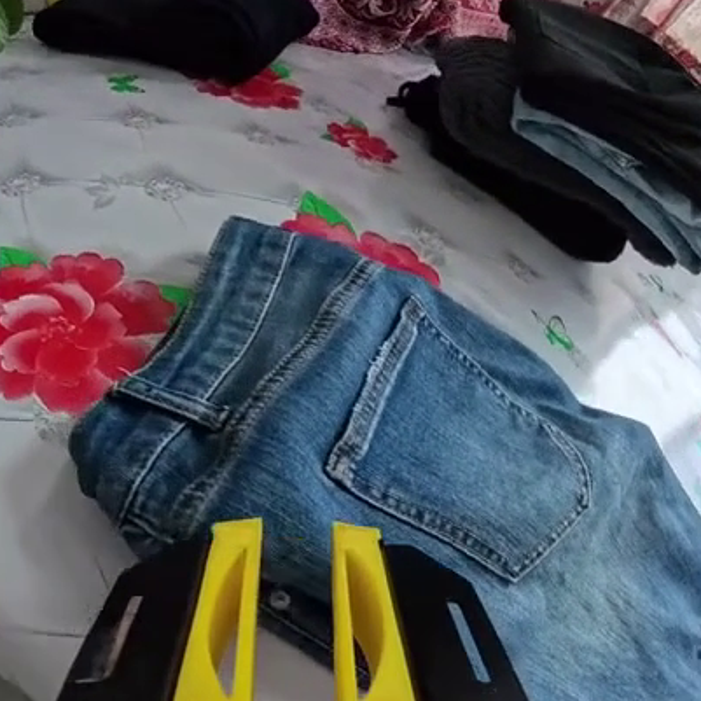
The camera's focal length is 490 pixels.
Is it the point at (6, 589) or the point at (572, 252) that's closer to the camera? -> point at (6, 589)
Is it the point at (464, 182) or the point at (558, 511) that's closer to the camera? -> point at (558, 511)
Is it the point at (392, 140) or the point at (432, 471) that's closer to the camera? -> point at (432, 471)
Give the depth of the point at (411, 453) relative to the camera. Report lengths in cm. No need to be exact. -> 25
